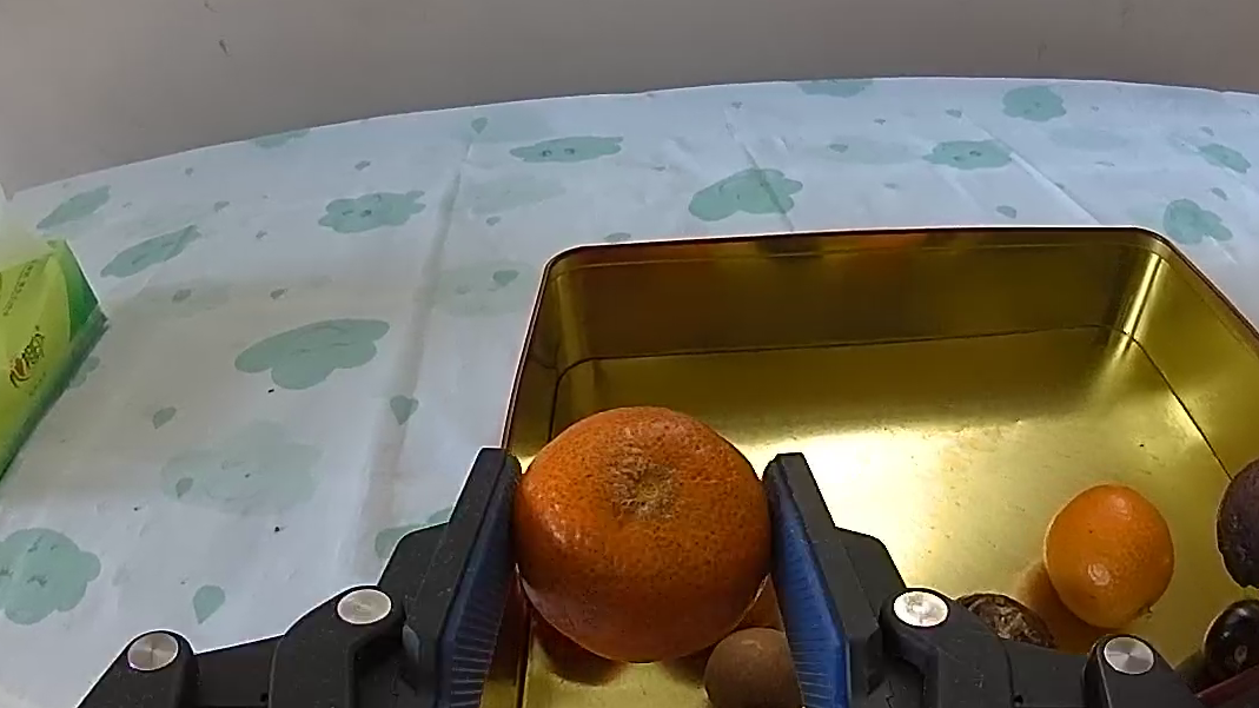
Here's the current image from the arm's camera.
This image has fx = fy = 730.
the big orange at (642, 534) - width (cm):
3.8
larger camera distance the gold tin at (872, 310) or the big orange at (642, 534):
gold tin
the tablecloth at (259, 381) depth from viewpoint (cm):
27.0
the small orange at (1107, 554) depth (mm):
148
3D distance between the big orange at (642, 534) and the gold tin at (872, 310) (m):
0.182
